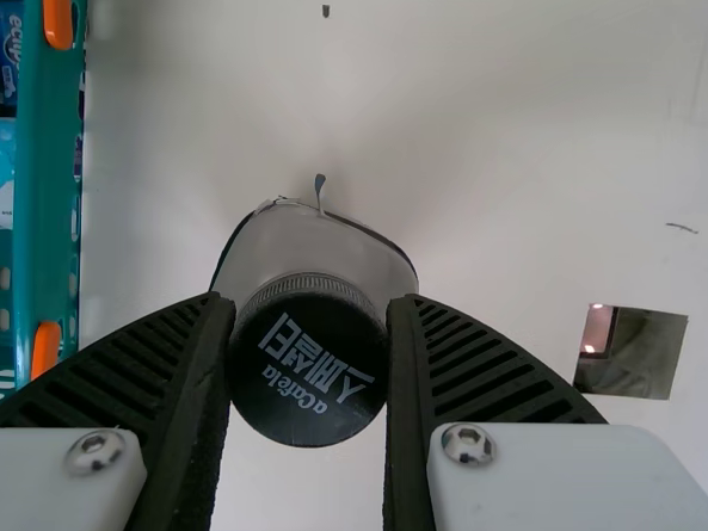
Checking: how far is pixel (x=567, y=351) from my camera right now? 0.308 metres
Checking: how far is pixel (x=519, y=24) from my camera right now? 0.273 metres
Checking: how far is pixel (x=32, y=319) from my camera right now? 0.207 metres
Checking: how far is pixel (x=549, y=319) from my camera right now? 0.303 metres
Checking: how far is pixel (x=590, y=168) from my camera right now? 0.291 metres
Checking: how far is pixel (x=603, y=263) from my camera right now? 0.301 metres
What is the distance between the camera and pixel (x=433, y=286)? 0.292 metres
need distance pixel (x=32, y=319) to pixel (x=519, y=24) 0.302 metres
